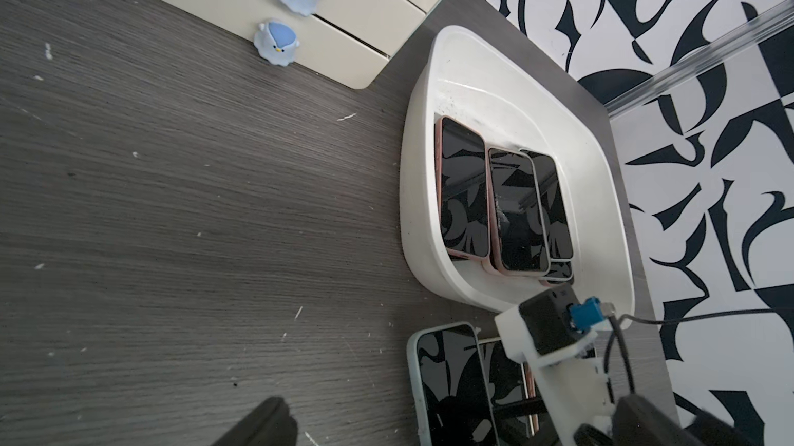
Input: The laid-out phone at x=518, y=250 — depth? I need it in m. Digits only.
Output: 0.406
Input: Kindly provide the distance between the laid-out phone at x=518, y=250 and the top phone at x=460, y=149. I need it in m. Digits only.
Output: 0.129
